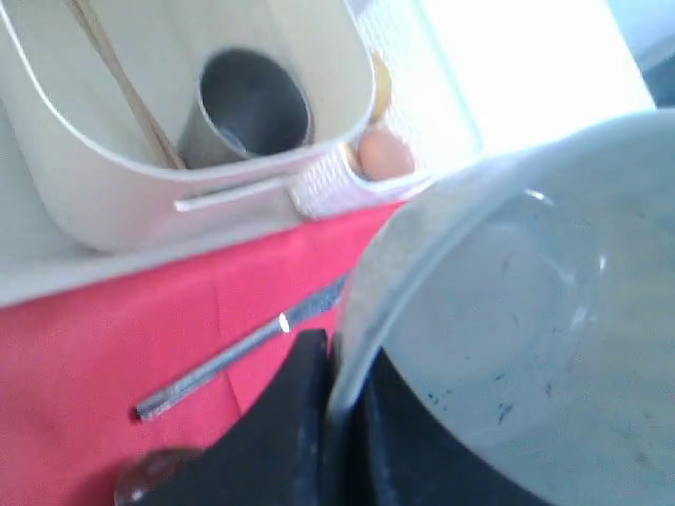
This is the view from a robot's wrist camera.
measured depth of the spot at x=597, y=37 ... 795 mm
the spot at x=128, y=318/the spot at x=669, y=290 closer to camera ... the spot at x=669, y=290
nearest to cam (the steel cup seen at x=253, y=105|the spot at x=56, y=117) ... the spot at x=56, y=117
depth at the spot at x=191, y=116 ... 332 mm
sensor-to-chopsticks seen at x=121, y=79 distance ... 377 mm
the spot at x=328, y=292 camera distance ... 406 mm
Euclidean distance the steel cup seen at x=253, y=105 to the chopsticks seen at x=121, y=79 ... 99 mm
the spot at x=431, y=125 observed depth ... 439 mm
